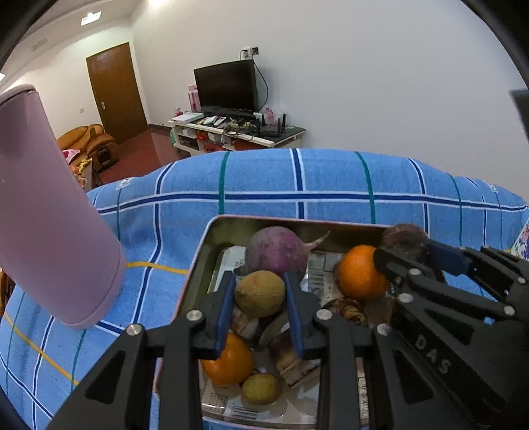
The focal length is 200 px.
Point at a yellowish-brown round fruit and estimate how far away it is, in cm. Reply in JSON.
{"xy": [260, 293], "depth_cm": 9.9}
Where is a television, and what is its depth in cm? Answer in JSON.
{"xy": [226, 86], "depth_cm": 136.8}
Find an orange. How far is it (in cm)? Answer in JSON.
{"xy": [359, 273], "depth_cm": 13.6}
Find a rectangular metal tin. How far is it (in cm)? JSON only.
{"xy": [198, 261], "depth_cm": 14.2}
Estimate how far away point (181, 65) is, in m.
1.72
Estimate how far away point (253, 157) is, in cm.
21.3
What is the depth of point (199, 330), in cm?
7.1
